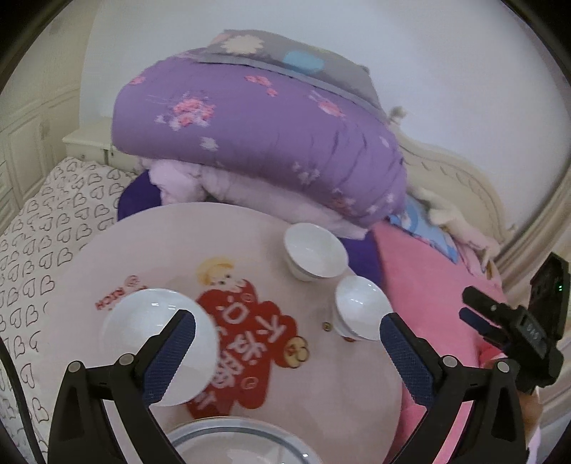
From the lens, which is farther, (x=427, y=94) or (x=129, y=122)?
(x=427, y=94)

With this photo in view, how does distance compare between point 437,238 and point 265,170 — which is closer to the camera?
point 265,170

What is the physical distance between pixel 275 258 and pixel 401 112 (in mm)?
1074

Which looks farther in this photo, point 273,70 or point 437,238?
point 437,238

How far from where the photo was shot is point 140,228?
333mm

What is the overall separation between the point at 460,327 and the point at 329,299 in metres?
0.788

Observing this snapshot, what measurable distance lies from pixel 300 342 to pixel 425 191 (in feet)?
3.920

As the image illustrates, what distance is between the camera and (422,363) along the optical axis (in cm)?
6.8

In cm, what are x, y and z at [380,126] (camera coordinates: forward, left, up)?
(65.2, -34.3, 42.8)

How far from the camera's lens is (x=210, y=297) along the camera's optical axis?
0.308m

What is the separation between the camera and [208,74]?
1.566 feet

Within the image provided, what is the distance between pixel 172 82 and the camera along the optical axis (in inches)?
17.50

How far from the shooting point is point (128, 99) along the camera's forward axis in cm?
42.1

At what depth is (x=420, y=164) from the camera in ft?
3.477

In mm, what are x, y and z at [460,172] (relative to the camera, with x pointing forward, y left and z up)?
(1016, -1098, 473)

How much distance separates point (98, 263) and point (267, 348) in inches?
11.26

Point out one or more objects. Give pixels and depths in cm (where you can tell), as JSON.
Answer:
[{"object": "grey-rimmed plate", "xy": [243, 443]}, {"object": "heart-print sheet", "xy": [46, 232]}, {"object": "folded purple quilt", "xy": [257, 136], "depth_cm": 50.2}, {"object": "round pink table", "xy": [250, 232], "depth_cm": 42.3}]

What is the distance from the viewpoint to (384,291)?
706 millimetres
